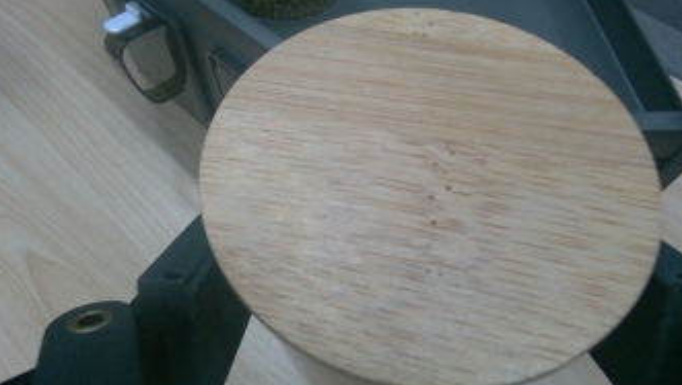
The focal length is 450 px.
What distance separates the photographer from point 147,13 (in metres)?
0.24

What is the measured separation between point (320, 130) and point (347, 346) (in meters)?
0.03

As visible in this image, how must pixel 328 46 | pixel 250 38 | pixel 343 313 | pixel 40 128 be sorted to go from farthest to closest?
pixel 40 128
pixel 250 38
pixel 328 46
pixel 343 313

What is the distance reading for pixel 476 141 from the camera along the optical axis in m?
0.06

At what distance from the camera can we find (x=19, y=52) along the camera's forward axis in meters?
0.37

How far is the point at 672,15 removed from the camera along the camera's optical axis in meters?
1.38

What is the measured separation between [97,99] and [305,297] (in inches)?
13.72

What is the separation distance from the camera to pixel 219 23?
197 millimetres

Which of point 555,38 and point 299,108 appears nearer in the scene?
point 299,108

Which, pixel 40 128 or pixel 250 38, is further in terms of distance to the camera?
pixel 40 128

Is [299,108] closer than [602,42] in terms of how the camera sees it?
Yes

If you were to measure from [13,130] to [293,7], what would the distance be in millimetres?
243

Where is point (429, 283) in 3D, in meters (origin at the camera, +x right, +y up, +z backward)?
(0.011, -0.011, -0.054)

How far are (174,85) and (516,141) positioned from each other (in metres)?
0.27

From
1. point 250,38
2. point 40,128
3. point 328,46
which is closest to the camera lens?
point 328,46

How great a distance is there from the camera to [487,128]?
65 mm

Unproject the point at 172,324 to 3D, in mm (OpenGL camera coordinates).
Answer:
(-25, -19, -67)

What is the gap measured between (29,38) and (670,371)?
0.47m

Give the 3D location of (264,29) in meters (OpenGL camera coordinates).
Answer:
(-0.031, 0.067, -0.186)

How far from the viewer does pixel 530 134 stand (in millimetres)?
64

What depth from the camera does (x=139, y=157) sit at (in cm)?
31.3

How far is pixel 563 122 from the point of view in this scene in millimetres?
64

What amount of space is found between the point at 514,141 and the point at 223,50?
0.580 ft
